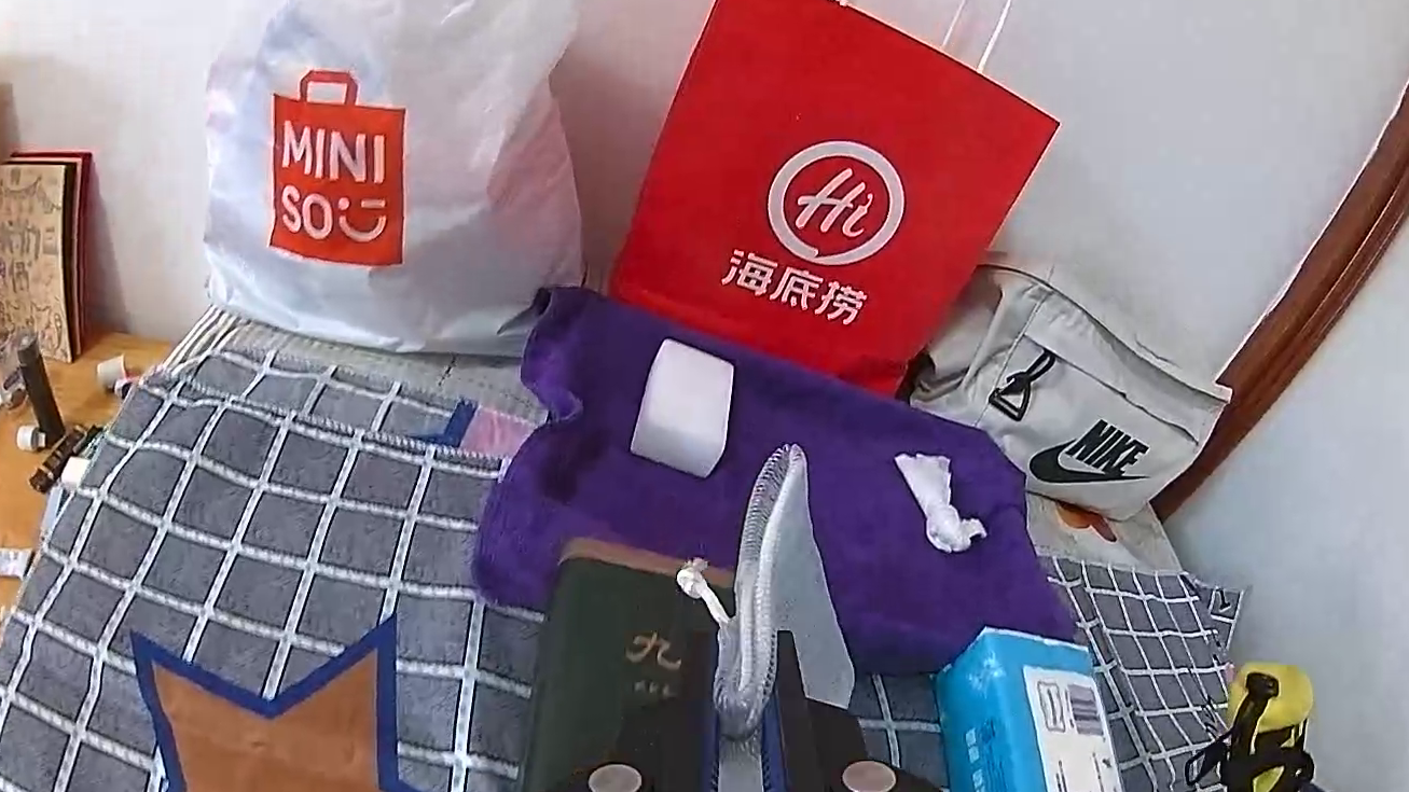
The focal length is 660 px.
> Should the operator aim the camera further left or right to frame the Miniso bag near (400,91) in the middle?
left
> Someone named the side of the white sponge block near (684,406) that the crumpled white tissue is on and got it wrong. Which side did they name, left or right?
left
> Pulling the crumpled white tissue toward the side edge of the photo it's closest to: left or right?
right
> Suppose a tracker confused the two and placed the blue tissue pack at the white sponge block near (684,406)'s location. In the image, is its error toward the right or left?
left
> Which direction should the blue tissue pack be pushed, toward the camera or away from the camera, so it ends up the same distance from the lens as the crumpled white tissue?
away from the camera
